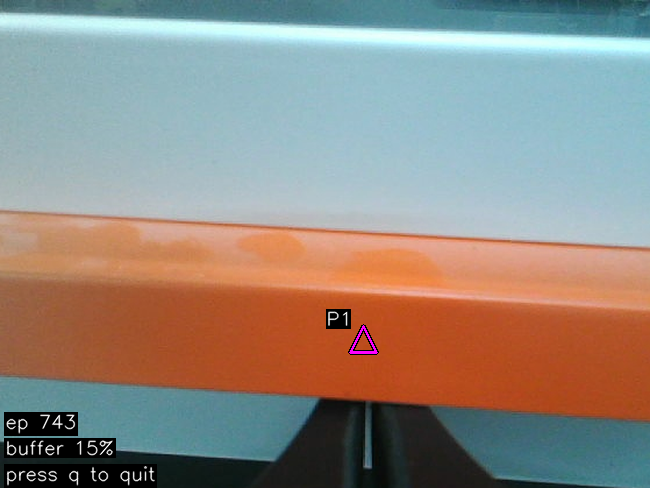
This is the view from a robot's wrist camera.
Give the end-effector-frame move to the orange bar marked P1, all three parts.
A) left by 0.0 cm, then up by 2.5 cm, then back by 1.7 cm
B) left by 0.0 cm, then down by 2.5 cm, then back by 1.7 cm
A

